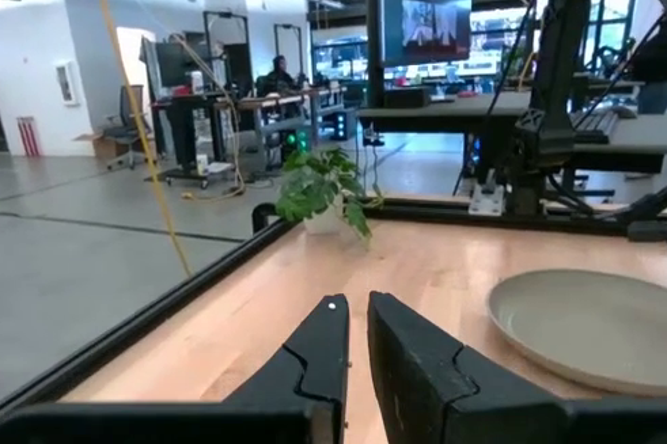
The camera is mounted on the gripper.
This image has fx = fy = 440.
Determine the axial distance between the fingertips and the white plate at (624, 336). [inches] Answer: 9.9 inches forward.
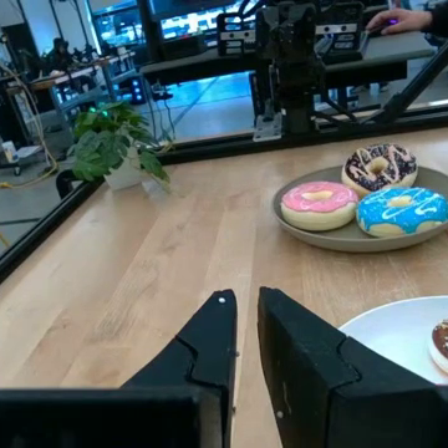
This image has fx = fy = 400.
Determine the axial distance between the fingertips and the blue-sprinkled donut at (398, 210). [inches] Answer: 10.6 inches forward.
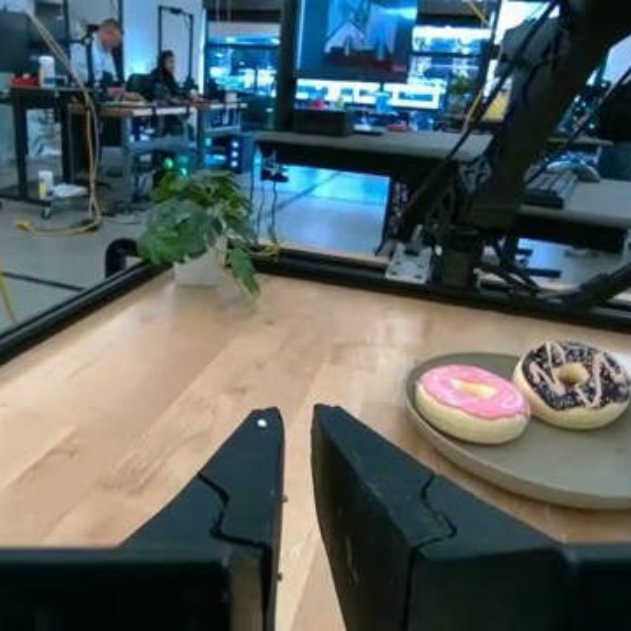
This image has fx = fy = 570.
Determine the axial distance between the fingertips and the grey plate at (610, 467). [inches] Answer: 9.5 inches forward.
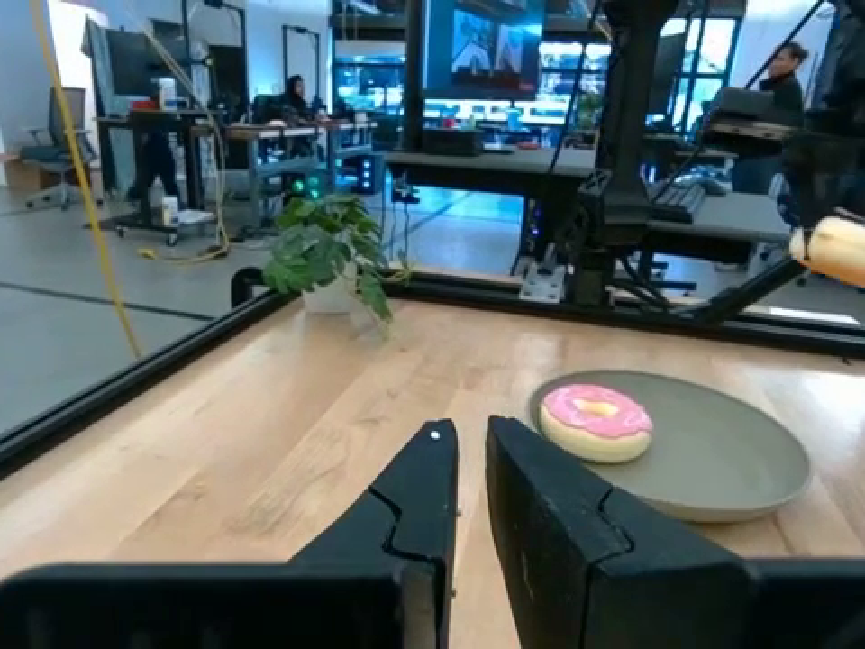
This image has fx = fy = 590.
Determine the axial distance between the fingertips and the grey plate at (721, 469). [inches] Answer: 10.7 inches forward.
